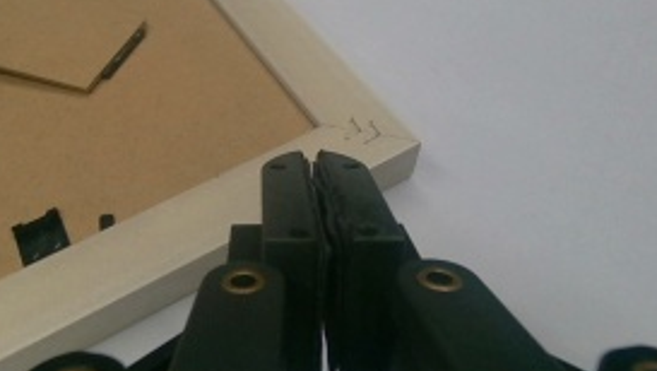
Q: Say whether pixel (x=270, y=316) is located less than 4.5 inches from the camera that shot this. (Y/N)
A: Y
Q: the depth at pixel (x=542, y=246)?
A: approx. 6.9 inches
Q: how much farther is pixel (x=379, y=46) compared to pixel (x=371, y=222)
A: approx. 5.6 inches
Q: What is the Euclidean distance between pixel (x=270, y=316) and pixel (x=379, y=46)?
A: approx. 7.0 inches
